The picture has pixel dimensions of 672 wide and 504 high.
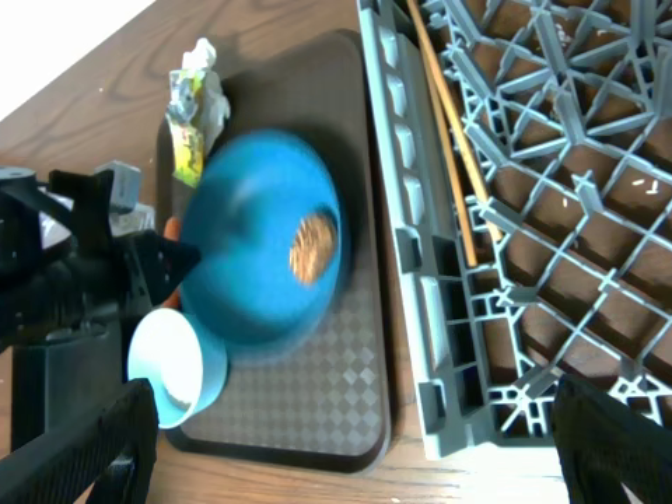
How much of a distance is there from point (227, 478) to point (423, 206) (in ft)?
1.178

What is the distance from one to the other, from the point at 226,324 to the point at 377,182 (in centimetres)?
21.2

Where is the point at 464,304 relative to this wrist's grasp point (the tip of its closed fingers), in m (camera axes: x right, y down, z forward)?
(0.093, 0.005, 0.245)

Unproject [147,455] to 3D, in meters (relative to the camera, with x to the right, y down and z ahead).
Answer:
(-0.034, 0.037, 0.083)

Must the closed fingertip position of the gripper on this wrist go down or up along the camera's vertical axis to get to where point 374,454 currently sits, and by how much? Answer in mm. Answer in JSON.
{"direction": "down", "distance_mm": 134}

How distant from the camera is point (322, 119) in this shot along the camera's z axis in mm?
451

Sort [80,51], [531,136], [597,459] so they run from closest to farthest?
[597,459]
[531,136]
[80,51]

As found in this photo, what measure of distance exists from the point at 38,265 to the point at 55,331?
0.054 m

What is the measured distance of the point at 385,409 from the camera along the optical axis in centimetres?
37.9

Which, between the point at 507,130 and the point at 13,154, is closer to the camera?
the point at 507,130

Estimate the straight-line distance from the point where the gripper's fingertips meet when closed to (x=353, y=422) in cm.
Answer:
32.5

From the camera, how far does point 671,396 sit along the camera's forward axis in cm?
26.6

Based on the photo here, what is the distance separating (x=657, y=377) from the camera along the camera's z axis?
27.1 centimetres

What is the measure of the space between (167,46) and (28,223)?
38.5cm

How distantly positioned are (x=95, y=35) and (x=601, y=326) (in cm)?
77.2

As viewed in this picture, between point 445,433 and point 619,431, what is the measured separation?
0.214 metres

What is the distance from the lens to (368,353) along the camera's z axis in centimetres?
39.8

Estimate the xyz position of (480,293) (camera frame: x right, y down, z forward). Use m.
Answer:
(0.110, 0.031, 0.340)

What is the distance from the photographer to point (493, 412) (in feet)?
1.055

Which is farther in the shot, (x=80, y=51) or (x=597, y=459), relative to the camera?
(x=80, y=51)

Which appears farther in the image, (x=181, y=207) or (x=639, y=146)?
(x=181, y=207)

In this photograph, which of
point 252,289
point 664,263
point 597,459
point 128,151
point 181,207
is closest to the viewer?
point 597,459

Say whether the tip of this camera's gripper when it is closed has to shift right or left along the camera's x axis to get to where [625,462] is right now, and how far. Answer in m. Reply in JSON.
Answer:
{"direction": "right", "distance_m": 0.040}

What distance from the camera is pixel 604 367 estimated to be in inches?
11.54

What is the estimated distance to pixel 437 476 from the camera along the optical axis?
356 millimetres

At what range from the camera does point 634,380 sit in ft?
0.881

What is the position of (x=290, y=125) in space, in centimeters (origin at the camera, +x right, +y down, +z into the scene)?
(-4.6, -13.2, 47.4)
